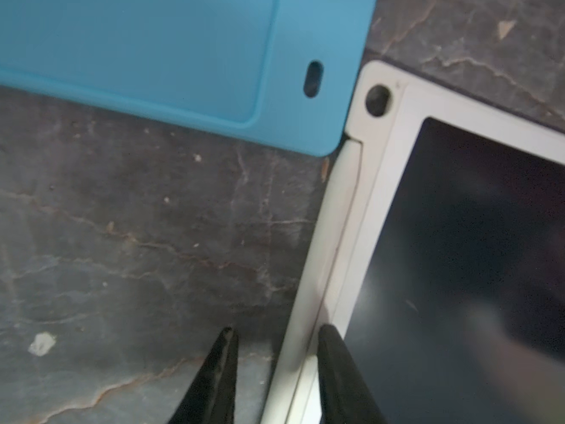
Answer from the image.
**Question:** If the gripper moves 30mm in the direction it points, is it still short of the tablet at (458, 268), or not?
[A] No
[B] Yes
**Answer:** [A] No

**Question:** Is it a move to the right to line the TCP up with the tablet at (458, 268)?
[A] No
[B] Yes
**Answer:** [B] Yes

